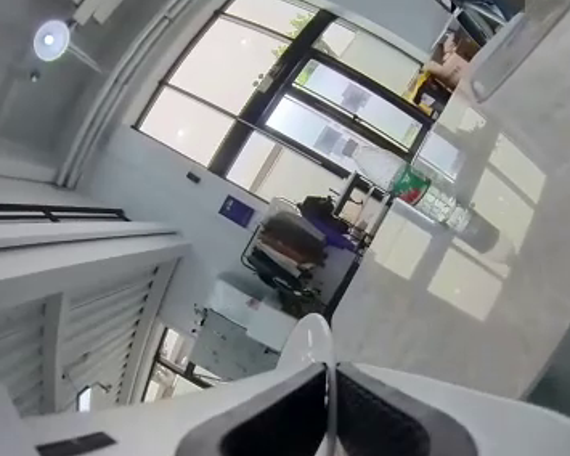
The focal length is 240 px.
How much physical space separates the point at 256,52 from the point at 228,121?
138.4 cm

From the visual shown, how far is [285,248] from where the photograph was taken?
294.1cm

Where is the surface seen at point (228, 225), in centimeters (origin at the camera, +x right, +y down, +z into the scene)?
(-81.1, -3.8, 351.2)

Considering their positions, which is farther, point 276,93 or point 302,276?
point 276,93

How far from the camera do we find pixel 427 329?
0.284 meters

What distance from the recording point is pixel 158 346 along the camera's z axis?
154.08 inches

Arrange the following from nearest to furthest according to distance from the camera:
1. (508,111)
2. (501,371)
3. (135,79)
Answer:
(501,371) → (508,111) → (135,79)

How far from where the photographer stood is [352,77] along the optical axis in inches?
142.61

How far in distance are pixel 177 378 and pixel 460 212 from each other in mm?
5114

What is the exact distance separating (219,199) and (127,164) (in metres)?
1.752

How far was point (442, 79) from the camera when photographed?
2975 millimetres

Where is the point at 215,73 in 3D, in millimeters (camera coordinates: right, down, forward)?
(-1257, -2657, 3847)

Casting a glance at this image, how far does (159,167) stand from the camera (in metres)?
3.644

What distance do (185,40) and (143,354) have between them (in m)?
5.515

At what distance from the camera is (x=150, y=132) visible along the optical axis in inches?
154.55

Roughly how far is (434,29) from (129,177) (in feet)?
18.448

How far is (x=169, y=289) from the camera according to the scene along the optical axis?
3.624 metres

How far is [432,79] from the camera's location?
10.076 feet

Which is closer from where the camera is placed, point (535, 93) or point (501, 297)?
point (501, 297)

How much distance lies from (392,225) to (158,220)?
373.6 cm

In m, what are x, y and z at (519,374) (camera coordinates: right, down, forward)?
(0.192, 0.124, 0.123)

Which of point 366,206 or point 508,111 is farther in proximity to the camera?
point 366,206

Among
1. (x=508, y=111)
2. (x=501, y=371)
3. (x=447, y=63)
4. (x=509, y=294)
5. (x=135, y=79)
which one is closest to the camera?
(x=501, y=371)
